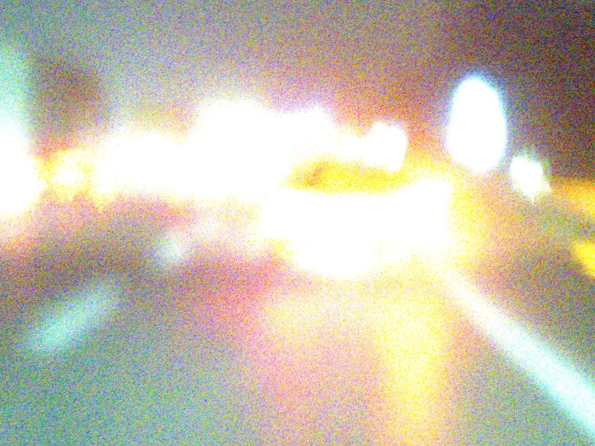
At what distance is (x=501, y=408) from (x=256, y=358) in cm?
344

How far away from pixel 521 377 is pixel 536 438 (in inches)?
121

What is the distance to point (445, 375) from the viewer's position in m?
13.5

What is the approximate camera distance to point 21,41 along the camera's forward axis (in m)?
44.3

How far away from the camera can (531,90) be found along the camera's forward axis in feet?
260

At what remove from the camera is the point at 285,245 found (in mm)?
20285

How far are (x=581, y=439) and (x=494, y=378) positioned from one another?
2.57m

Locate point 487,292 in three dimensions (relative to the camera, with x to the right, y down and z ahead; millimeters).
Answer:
(2085, 761, 21948)

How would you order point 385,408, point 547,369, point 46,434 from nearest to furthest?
point 46,434 → point 385,408 → point 547,369

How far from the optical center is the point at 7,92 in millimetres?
44442

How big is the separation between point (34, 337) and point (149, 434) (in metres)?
5.79

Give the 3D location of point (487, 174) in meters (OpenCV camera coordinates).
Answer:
(7.58, -1.94, 79.64)

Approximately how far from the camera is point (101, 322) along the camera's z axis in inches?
715

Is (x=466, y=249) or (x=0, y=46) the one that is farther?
(x=0, y=46)

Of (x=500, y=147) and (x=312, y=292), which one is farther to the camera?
(x=500, y=147)

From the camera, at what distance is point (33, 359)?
47.7 ft

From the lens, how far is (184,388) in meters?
12.9

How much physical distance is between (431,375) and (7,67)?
105 ft

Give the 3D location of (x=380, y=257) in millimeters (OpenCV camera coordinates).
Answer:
(847, 355, 20380)

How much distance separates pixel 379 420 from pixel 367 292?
351 inches

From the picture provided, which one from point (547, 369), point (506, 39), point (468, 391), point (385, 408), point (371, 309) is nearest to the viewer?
point (385, 408)

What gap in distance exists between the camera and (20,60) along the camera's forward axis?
44.5 m

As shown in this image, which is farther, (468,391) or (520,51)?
(520,51)
